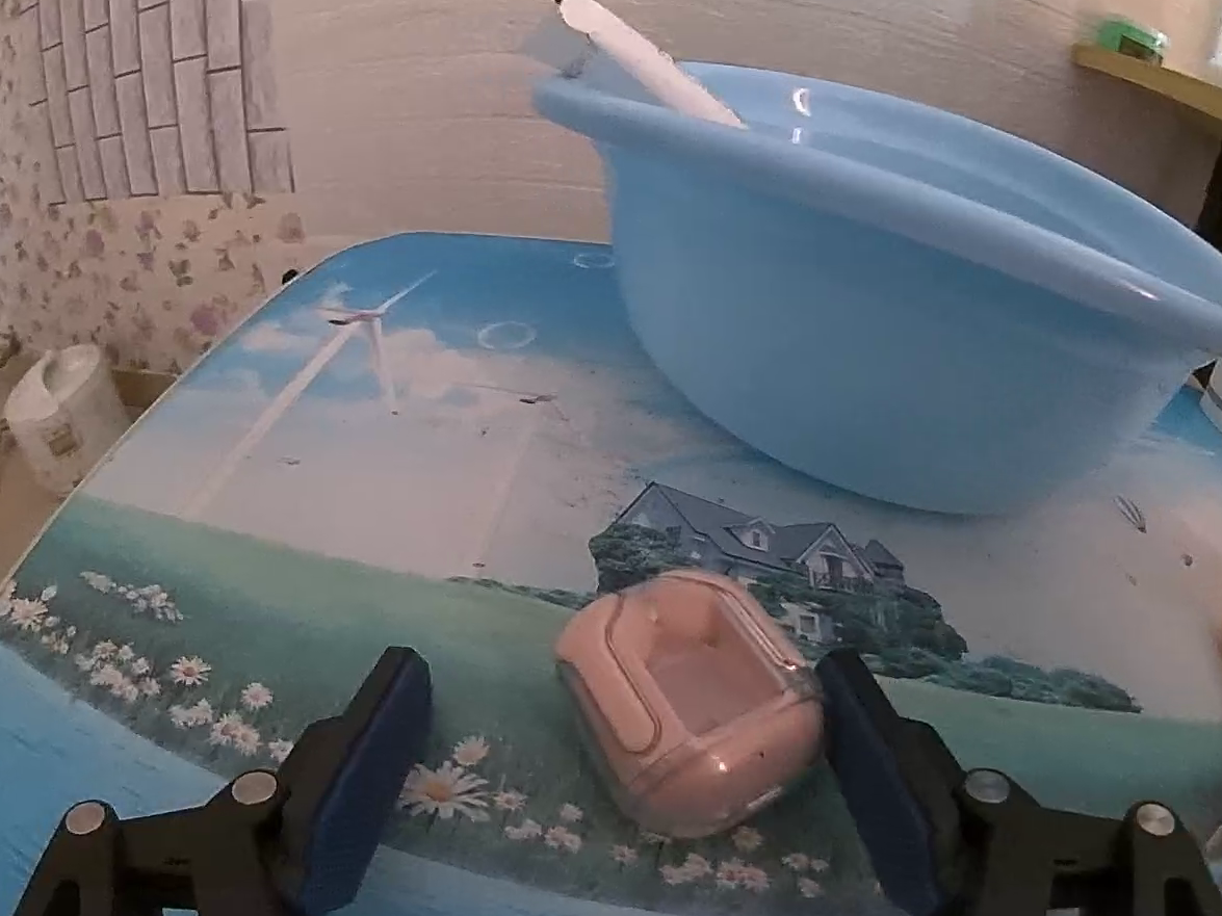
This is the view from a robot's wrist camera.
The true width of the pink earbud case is 40 millimetres.
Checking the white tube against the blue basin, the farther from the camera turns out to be the white tube.
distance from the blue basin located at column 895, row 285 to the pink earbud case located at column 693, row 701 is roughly 83 millimetres
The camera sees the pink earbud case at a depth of 101 millimetres.
